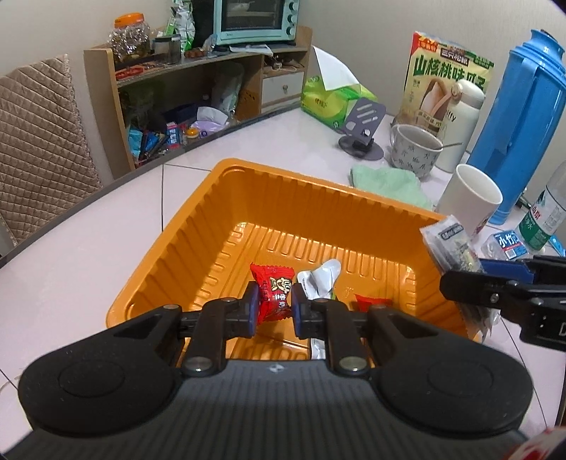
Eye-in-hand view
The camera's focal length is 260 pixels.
Operator: How far does the silver wrapper at (319, 279) lie from the point of view of this shot? A rough figure will do.
Robot: 23 centimeters
Operator: How far does the point at (105, 379) lie from the point of view of this shot? A rough figure will do.
Robot: 4 centimeters
Operator: How far does the orange tray at (198, 212) lie from the point of view of this shot? A rough figure will do.
Robot: 23 centimeters
Operator: How far does the red candy at (273, 295) lie from the point of view of this shot? A rough figure will do.
Robot: 15 centimeters
Operator: How far does the point at (479, 327) lie from the point of view of this shot? A rough figure will do.
Robot: 12 centimeters
